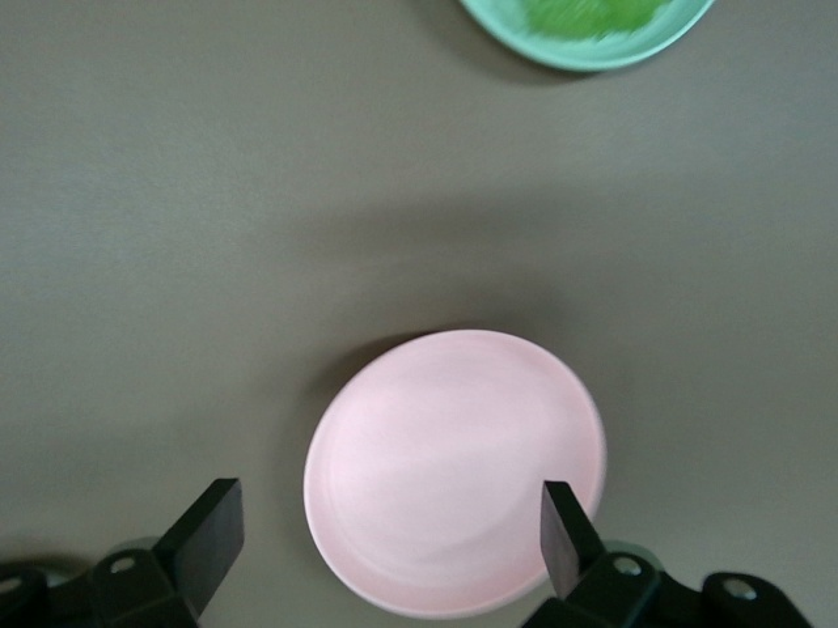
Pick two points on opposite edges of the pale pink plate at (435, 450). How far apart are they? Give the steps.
Physical size: about 19.7 cm
Edges: (358, 594), (544, 350)
Size in the image = sqrt((544 - 358)^2 + (594 - 350)^2) = 307 px
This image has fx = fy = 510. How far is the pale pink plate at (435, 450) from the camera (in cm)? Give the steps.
Distance = focal length * physical size / size in the image = 510 * 19.7 / 307 = 32.7 cm
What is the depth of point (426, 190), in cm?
31.4
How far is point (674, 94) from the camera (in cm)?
33.4
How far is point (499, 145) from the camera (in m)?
0.318
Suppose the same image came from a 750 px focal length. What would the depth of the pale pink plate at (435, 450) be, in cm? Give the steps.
Distance = focal length * physical size / size in the image = 750 * 19.7 / 307 = 48.1 cm
